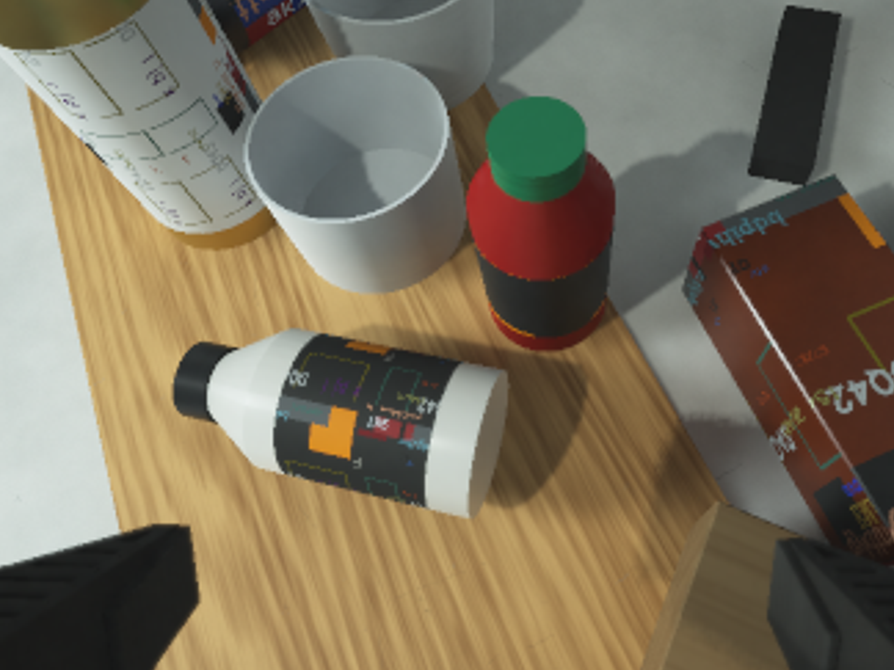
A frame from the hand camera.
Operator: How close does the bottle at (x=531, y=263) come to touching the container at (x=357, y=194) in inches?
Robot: Approximately 0.9in
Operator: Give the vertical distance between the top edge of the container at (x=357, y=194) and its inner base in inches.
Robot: Approximately 2.3in
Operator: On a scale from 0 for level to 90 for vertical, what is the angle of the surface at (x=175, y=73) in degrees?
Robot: Approximately 90°
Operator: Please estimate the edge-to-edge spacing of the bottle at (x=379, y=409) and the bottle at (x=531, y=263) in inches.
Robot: Approximately 0.9in
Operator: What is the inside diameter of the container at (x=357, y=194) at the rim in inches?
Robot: Approximately 3.1in
